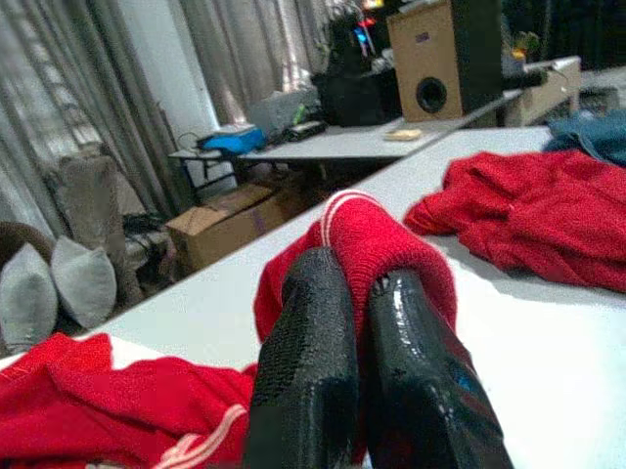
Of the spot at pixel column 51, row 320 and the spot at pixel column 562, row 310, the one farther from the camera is the spot at pixel column 51, row 320.
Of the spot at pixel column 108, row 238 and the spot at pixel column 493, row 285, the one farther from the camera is the spot at pixel column 108, row 238.
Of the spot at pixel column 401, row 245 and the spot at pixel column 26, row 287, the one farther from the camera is the spot at pixel column 26, row 287.
